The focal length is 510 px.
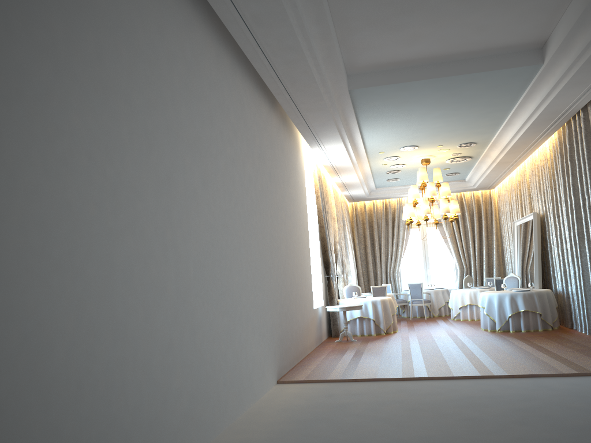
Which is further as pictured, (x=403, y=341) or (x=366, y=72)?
(x=403, y=341)

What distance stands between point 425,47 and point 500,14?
1114mm

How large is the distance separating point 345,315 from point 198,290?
7.00 metres

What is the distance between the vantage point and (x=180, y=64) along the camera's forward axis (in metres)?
4.65

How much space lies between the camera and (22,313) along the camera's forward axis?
2.46 m

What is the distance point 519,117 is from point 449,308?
7752 millimetres

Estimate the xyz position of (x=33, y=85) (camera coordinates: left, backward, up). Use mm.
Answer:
(1370, -2678, 714)

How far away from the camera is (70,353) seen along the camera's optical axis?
2.79 metres

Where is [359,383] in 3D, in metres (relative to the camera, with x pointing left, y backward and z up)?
(-0.84, -6.74, -2.14)

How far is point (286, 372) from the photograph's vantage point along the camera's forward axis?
25.2ft

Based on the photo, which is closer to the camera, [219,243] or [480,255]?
[219,243]

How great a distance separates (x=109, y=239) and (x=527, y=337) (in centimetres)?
904

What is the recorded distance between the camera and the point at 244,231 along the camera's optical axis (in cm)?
620

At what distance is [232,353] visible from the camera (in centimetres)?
537

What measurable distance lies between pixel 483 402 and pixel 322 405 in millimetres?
1705

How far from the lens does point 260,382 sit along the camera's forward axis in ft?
20.6

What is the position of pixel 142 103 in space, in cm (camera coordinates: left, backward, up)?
(116, -386, 89)

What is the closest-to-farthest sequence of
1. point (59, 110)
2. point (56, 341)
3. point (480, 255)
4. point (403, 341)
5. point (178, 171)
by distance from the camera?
point (56, 341) < point (59, 110) < point (178, 171) < point (403, 341) < point (480, 255)

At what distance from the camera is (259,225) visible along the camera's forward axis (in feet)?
22.6

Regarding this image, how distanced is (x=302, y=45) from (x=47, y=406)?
15.5 ft

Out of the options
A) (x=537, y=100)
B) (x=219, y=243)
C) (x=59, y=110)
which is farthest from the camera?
(x=537, y=100)

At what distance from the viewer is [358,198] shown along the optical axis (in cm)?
1761

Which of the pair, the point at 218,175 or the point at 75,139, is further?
the point at 218,175
